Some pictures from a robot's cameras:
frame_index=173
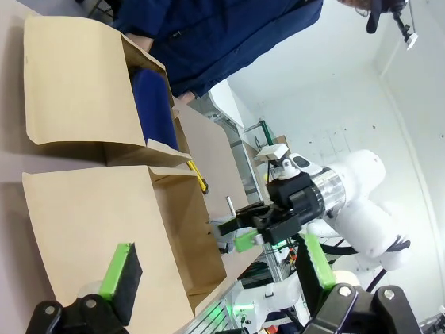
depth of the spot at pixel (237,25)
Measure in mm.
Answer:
700
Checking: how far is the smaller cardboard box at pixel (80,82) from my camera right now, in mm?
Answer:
363
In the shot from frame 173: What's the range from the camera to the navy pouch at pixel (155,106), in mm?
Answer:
571
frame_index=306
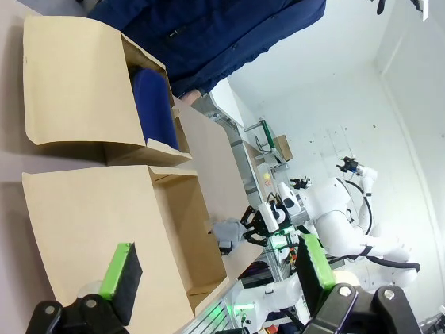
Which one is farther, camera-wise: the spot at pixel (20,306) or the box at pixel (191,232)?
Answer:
box at pixel (191,232)
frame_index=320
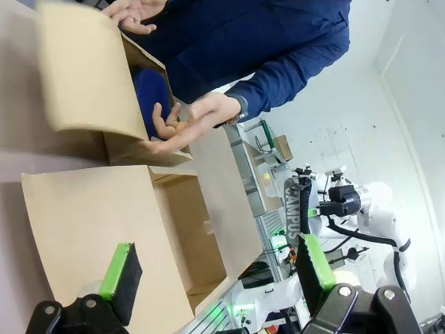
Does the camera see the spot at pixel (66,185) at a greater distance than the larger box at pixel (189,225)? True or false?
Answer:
False.
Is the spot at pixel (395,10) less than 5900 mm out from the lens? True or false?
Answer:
True.
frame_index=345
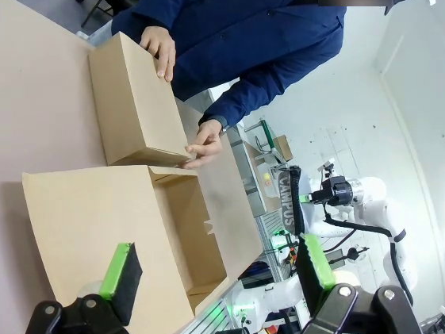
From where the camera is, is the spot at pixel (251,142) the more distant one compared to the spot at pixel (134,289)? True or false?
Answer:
True.
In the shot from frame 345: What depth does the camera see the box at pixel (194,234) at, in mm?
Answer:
591
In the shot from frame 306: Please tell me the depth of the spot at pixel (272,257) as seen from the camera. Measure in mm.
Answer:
1997
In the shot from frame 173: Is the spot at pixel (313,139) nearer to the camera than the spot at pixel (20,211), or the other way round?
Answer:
spot at pixel (20,211)
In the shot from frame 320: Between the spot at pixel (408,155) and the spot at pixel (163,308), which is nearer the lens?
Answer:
spot at pixel (163,308)
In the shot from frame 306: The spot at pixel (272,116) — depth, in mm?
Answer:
3731
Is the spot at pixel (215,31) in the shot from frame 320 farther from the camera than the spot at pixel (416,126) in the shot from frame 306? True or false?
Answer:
False.
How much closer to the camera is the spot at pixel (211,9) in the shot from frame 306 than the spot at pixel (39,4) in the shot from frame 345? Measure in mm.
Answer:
631
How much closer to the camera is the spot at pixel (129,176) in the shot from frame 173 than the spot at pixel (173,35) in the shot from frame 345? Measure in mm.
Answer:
352
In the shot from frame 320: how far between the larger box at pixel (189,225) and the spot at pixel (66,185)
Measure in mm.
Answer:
333
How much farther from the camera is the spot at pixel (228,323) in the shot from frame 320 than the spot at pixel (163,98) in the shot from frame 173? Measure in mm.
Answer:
346
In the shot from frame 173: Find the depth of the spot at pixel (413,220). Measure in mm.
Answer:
3007
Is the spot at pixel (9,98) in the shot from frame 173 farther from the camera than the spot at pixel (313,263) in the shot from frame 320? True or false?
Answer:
True.
